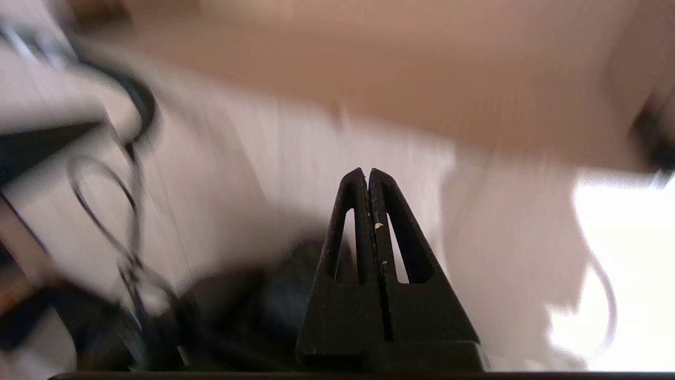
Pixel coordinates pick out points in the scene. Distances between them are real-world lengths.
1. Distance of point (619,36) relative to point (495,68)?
The distance is about 3 in.
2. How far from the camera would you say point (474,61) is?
9 in or so.
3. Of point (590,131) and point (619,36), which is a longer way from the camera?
The more distant is point (590,131).
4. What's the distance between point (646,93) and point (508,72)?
Somewhere around 3 in.
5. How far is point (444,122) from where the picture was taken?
About 11 in from the camera.
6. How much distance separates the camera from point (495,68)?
The camera is 9 in from point (495,68).
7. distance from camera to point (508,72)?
Roughly 9 in.
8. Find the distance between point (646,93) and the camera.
Estimated at 8 in.
